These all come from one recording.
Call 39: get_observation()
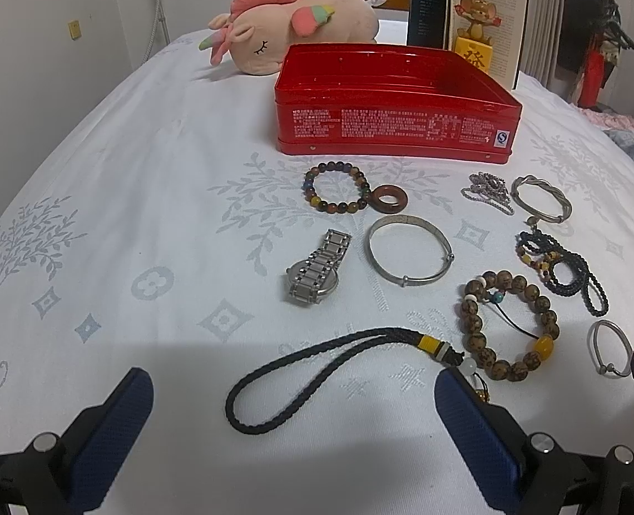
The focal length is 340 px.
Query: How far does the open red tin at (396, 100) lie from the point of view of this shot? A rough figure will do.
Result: 0.28 meters
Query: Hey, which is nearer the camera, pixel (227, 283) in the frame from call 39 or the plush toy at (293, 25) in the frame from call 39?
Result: Pixel (227, 283) in the frame from call 39
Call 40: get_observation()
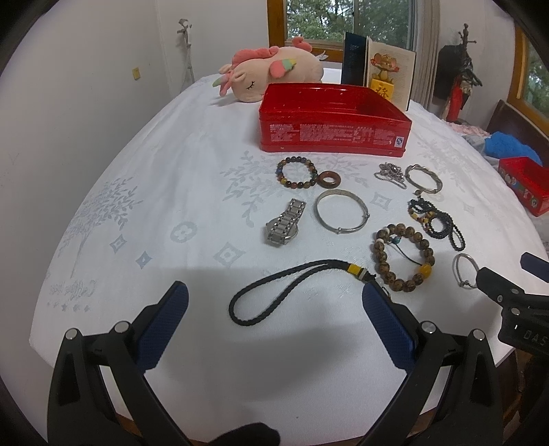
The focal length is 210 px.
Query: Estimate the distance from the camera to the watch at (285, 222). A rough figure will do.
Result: 0.21 meters
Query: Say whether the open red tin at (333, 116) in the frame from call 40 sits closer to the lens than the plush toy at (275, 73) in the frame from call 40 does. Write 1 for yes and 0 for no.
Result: 1
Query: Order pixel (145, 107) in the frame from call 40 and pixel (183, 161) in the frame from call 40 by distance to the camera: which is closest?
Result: Pixel (183, 161) in the frame from call 40
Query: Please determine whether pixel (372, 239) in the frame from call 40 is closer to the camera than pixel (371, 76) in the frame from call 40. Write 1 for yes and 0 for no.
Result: 1
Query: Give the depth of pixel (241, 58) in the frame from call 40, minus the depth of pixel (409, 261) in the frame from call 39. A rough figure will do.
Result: 0.18 meters
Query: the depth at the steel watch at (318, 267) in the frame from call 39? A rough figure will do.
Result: 0.21 meters
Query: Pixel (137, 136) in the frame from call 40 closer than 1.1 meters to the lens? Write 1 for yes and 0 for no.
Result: 1
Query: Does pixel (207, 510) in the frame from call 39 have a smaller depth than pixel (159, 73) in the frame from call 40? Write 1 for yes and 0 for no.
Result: 1
